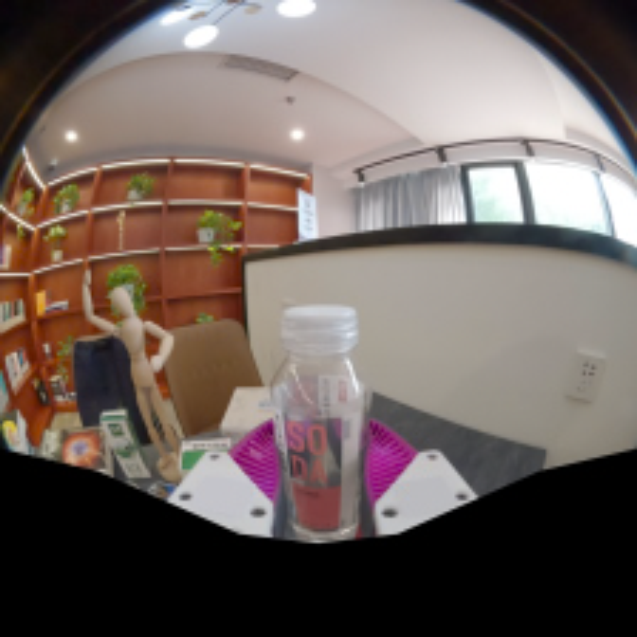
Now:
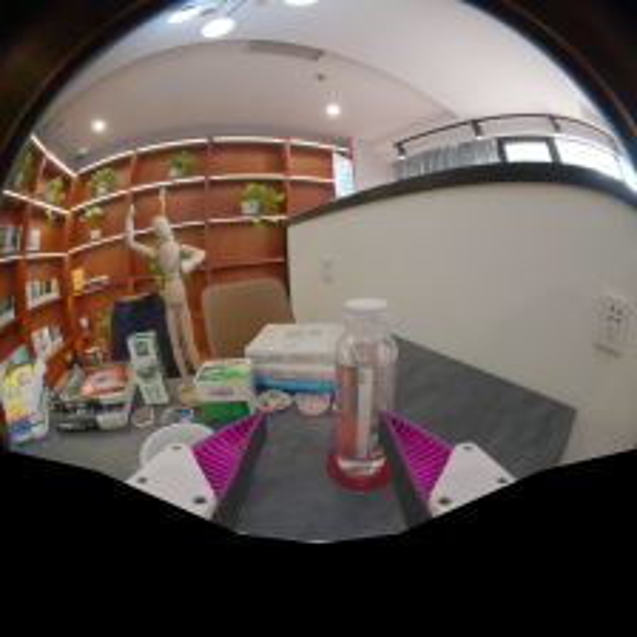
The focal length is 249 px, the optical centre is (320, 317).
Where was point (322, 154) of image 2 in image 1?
[281, 180]
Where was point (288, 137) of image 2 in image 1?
[248, 162]
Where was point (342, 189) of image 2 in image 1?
[306, 228]
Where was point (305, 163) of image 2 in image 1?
[264, 189]
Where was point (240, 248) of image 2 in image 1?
[195, 278]
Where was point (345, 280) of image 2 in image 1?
hidden
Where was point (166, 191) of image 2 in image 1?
[125, 215]
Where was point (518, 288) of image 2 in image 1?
[492, 349]
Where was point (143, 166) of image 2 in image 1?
[105, 185]
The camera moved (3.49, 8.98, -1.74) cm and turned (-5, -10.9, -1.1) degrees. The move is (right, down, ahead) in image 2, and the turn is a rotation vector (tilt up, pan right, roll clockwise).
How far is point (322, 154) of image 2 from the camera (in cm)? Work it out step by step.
In image 1: (281, 180)
Lens distortion: too large to triangulate
Depth by eye ~ 239.9 cm
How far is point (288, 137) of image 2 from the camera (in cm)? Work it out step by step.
In image 1: (248, 162)
Lens distortion: too large to triangulate
Depth by eye ~ 200.7 cm
